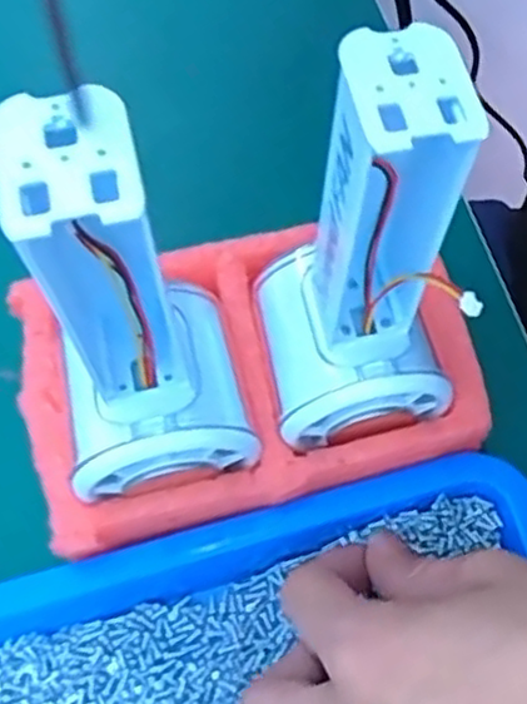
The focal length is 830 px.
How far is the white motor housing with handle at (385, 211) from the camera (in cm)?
22.6
